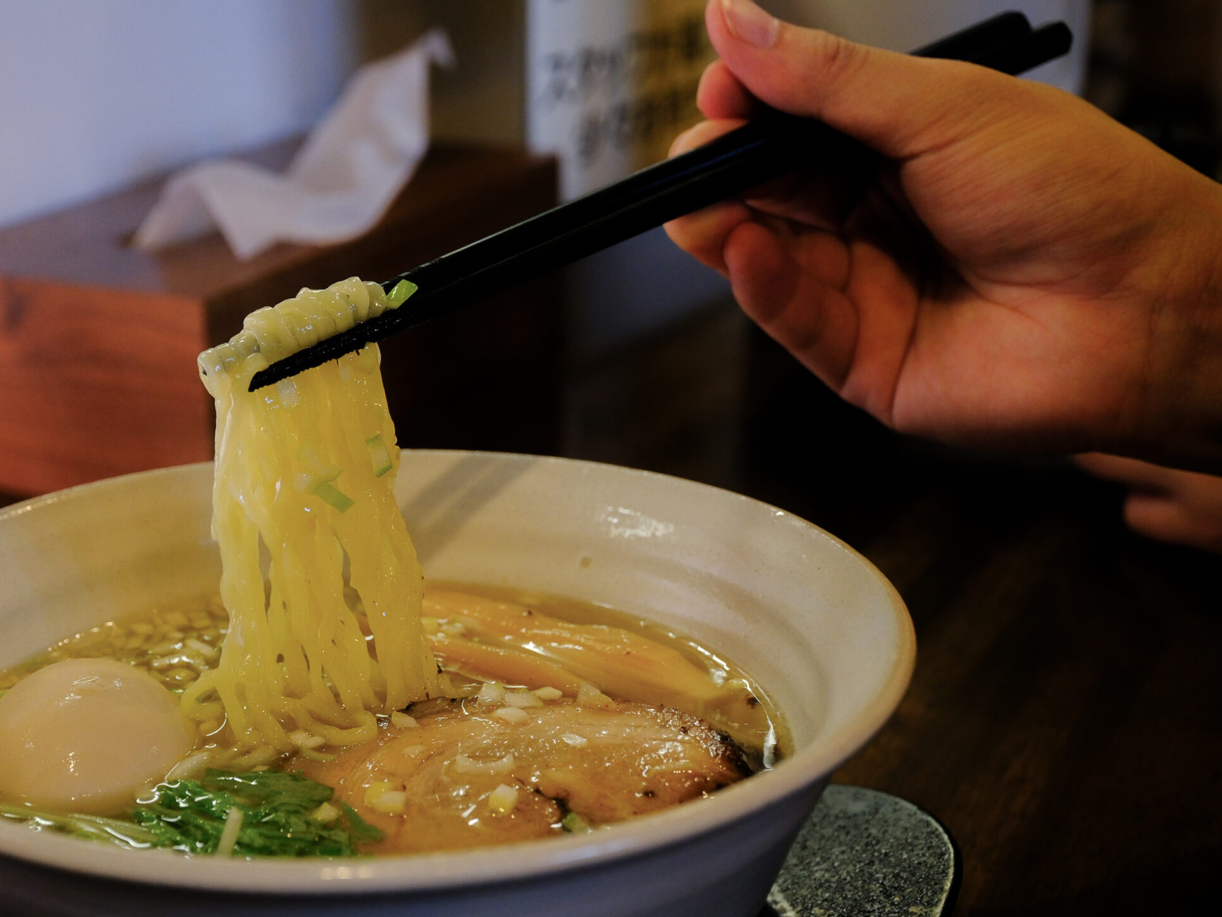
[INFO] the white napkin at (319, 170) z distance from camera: 27.9 in
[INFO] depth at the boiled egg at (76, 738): 14.2 in
